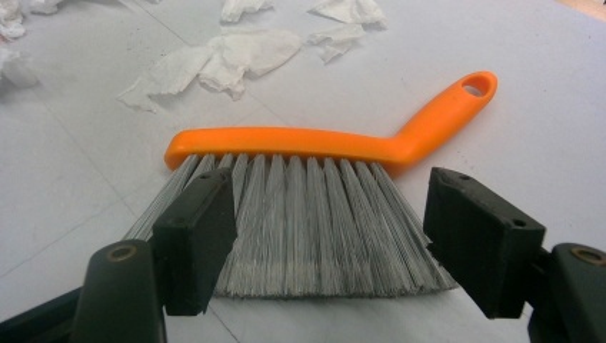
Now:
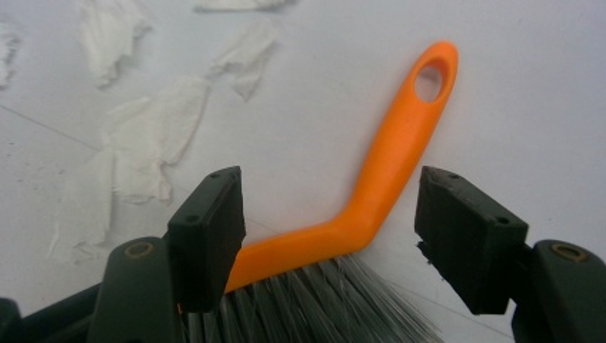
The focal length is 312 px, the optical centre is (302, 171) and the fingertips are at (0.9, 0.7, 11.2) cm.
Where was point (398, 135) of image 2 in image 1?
[444, 106]
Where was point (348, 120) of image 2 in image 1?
[401, 100]
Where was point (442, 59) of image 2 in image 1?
[486, 78]
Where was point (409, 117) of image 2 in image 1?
[455, 98]
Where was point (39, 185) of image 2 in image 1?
[141, 56]
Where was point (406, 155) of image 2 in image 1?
[451, 121]
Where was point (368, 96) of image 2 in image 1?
[420, 91]
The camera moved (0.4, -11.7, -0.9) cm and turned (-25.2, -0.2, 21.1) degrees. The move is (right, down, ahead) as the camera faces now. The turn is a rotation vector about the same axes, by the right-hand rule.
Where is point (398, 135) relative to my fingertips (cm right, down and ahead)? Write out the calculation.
In image 1: (444, 106)
Lens distortion: small
Without the rotation = (444, 106) rotated by (25.2, 0.2, -21.1) degrees = (412, -128)
Parallax in y = -128 − 135 = -263 px
Pixels from centre = -128 − 171 = -299 px
Depth = (focal length × move down − pixels from centre × move ahead) ÷ parallax = (312 × (-11.7) − (-299) × (-0.9)) ÷ (-263) = (-3650.4 − 269.1) ÷ (-263) = -3919.5 ÷ (-263) = 14.9 cm
Right of the camera = (x − centre x) × depth ÷ focal length = (398 − 302) × 14.9 ÷ 312 = 4.6 cm
Down from the camera = (y − centre y) × depth ÷ focal length = (135 − 171) × 14.9 ÷ 312 = -1.7 cm
From the fingertips = (right, down, depth) − fingertips = (4.6, -1.7, 14.9) − (0.9, 0.7, 11.2) = (3.7, -2.4, 3.7) cm
Would closing now pinch that exact spot? no
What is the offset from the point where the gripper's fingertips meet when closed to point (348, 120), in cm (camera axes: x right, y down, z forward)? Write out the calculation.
In image 1: (401, 100)
Lens distortion: small
Without the rotation = (401, 100) rotated by (25.2, 0.2, -21.1) degrees = (358, -114)
Parallax in y = -114 − 120 = -234 px
Pixels from centre = -114 − 171 = -285 px
Depth = (focal length × move down − pixels from centre × move ahead) ÷ parallax = (312 × (-11.7) − (-285) × (-0.9)) ÷ (-234) = (-3650.4 − 256.5) ÷ (-234) = -3906.9 ÷ (-234) = 16.7 cm
Right of the camera = (x − centre x) × depth ÷ focal length = (348 − 302) × 16.7 ÷ 312 = 2.5 cm
Down from the camera = (y − centre y) × depth ÷ focal length = (120 − 171) × 16.7 ÷ 312 = -2.7 cm
From the fingertips = (right, down, depth) − fingertips = (2.5, -2.7, 16.7) − (0.9, 0.7, 11.2) = (1.6, -3.4, 5.5) cm
Would closing now pinch that exact spot? no
